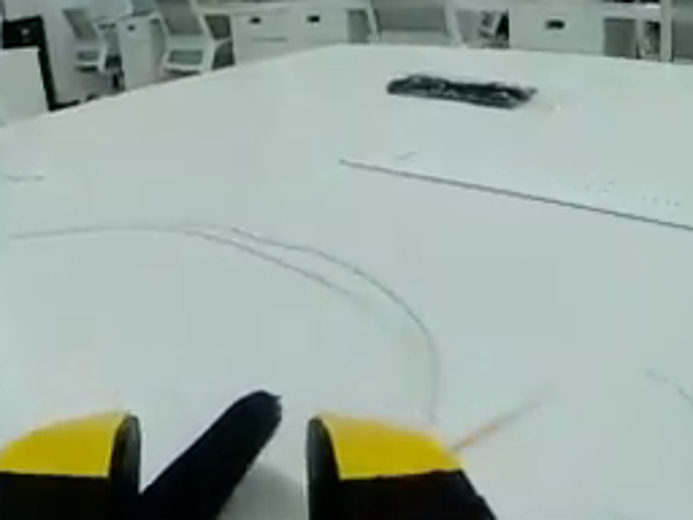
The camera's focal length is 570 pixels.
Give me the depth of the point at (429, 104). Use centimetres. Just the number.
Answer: 51.7
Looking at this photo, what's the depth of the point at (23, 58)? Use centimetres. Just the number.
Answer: 182.6
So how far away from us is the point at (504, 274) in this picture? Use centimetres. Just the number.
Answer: 23.3
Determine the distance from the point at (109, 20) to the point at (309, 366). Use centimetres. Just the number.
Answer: 413.6
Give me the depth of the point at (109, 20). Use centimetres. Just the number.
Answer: 356.3
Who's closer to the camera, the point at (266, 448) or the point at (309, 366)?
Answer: point at (266, 448)
